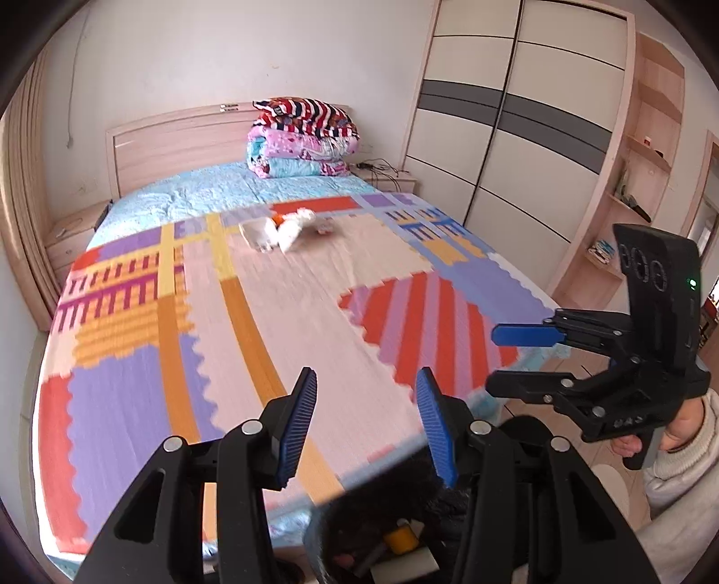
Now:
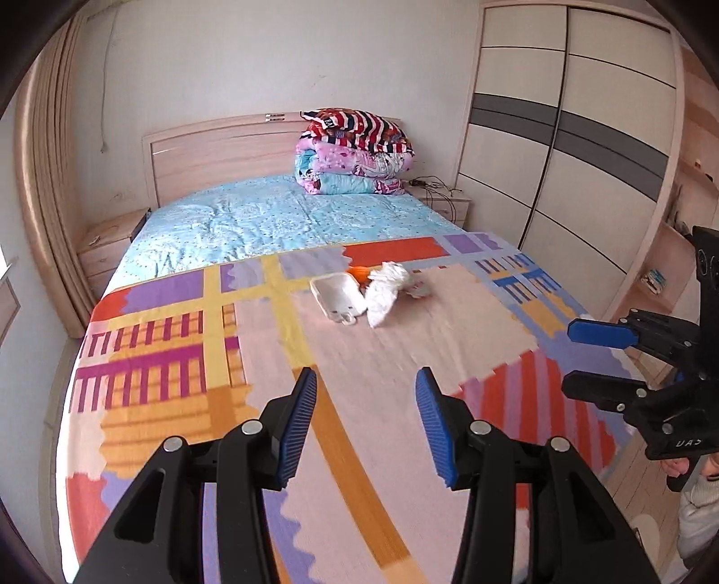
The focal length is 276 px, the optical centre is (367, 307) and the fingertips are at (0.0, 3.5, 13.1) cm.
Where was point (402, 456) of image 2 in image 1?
[293, 332]
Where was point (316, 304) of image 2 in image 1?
[243, 240]
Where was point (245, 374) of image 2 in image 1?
[186, 286]
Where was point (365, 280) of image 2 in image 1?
[280, 221]
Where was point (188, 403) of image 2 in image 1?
[143, 307]
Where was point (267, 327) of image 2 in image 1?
[205, 257]
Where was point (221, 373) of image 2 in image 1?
[169, 286]
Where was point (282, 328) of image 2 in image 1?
[216, 256]
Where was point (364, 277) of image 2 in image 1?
[280, 220]
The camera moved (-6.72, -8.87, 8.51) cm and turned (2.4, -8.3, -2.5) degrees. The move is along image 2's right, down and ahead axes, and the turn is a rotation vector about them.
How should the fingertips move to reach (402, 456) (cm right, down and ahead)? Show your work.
In image 1: (293, 332)
Lens distortion: too large to triangulate
Depth ≈ 20.5 cm
Right of the camera ≈ 2.9 cm
Down from the camera ≈ 12.4 cm
From the fingertips = (right, down, depth) - fingertips = (2.9, 12.4, 20.5) - (0.0, 3.5, 13.1) = (2.9, 8.9, 7.4) cm
Between the fingers? no
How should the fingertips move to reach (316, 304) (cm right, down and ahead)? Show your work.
In image 1: (243, 240)
Lens distortion: too large to triangulate
Depth ≈ 33.0 cm
Right of the camera = (x - centre x) × depth / focal length = (316 - 367) × 33.0 / 276 = -6.1 cm
Down from the camera = (y - centre y) × depth / focal length = (304 - 307) × 33.0 / 276 = -0.4 cm
From the fingertips = (right, down, depth) - fingertips = (-6.1, -0.4, 33.0) - (0.0, 3.5, 13.1) = (-6.1, -3.9, 19.9) cm
Between the fingers? no
